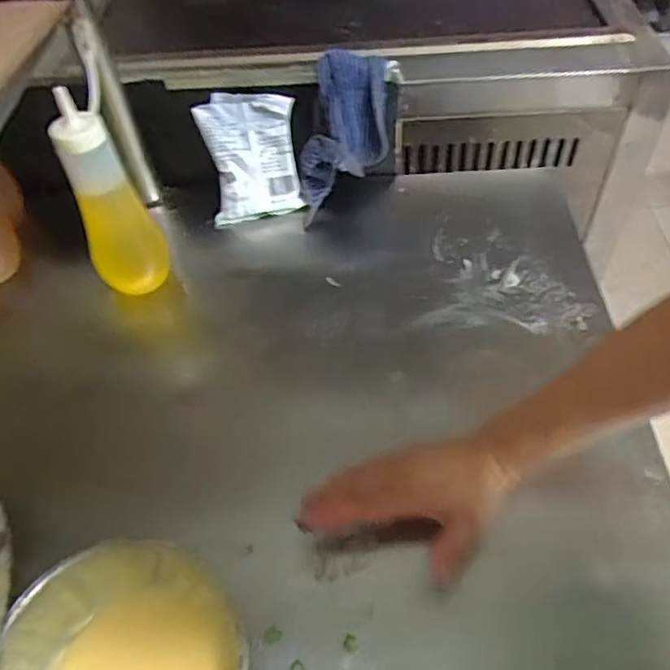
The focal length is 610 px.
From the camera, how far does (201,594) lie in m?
0.438

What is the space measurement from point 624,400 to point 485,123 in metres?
0.525

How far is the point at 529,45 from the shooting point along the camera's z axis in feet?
2.679

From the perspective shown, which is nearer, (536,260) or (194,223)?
(536,260)

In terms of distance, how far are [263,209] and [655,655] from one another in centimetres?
58.8

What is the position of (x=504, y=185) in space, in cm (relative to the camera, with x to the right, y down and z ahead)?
(23.6, -20.8, 84.3)

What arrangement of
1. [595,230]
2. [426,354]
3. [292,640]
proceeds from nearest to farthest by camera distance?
[292,640], [426,354], [595,230]

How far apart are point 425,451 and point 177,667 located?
0.241 meters

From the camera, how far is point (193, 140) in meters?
0.737

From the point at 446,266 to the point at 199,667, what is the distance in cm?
45.7

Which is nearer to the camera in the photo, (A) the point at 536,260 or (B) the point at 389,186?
(A) the point at 536,260

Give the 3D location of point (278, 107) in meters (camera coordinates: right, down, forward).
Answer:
(-0.065, -0.261, 0.696)

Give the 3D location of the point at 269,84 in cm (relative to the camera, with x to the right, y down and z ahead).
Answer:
(-7.4, -28.5, 68.8)

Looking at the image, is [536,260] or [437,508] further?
[536,260]

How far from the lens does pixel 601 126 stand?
830 mm

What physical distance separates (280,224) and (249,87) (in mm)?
162

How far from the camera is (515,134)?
2.773 feet

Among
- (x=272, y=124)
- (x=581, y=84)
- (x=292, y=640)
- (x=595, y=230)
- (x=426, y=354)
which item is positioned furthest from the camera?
(x=595, y=230)

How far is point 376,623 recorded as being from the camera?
0.452m

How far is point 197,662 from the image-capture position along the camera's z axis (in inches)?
16.38

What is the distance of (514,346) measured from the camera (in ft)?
2.008

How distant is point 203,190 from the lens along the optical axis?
80.4 centimetres

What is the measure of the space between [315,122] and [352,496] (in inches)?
16.89
